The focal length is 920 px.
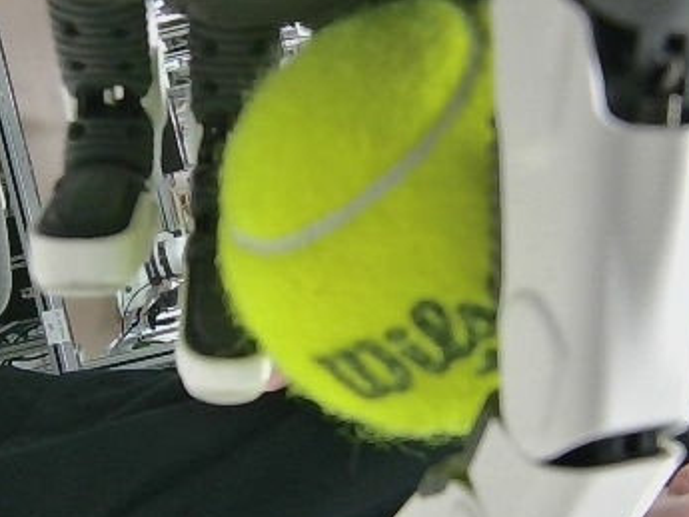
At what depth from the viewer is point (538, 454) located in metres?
0.111

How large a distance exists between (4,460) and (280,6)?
1052mm

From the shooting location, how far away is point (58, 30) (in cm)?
18.2

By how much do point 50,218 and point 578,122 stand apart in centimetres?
13.0

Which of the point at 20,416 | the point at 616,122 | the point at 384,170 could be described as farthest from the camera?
the point at 20,416

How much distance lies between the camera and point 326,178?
4.39 inches

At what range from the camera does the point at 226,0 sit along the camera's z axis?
11.5 cm

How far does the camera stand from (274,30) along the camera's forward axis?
0.154 m

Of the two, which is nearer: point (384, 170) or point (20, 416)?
point (384, 170)

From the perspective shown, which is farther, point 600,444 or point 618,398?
point 600,444

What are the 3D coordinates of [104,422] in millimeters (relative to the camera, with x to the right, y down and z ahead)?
(-286, 196, 1080)

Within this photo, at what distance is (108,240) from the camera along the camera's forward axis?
186 millimetres

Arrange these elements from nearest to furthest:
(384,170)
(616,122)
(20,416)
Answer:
(616,122), (384,170), (20,416)

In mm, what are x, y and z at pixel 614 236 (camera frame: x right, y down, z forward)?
(25, -2, 90)

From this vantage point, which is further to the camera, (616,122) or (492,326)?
(492,326)

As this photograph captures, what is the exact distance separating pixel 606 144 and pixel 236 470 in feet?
3.273

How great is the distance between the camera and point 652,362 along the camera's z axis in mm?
97

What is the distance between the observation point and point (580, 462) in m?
0.121

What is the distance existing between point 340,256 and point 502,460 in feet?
0.109

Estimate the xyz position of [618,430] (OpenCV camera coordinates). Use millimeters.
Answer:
(28, 18, 100)

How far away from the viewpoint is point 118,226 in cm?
18.8

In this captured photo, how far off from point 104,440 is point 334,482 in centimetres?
27.1
